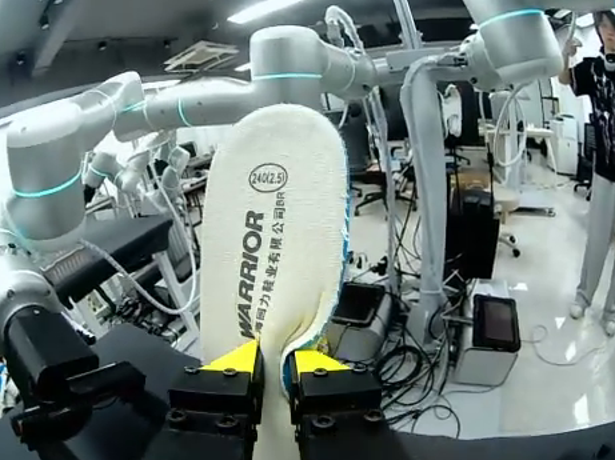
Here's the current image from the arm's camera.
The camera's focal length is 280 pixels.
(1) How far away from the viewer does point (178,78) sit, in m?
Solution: 4.459 metres
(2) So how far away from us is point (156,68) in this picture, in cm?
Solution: 384.6 centimetres
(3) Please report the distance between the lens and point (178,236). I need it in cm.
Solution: 176.9 centimetres
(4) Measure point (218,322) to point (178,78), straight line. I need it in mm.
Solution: 5800 millimetres
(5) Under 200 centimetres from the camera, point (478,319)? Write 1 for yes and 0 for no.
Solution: 1
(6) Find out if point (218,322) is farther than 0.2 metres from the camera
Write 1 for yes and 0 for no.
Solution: 0
